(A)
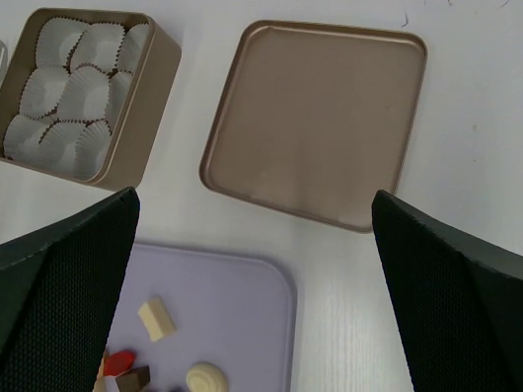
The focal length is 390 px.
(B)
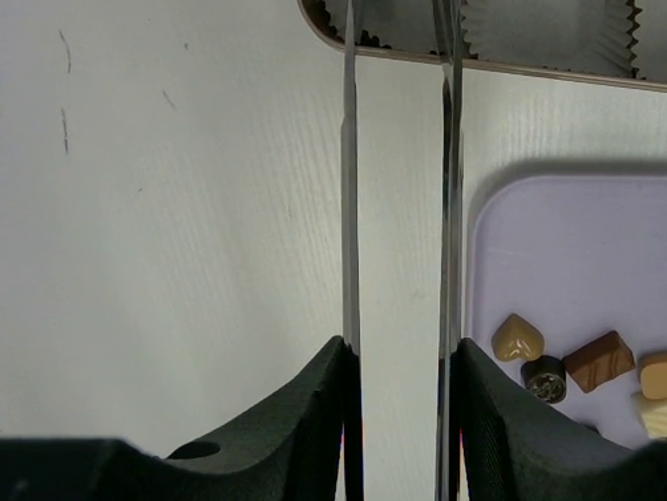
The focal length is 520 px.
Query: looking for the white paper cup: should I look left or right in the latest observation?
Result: right
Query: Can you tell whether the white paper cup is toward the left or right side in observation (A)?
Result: left
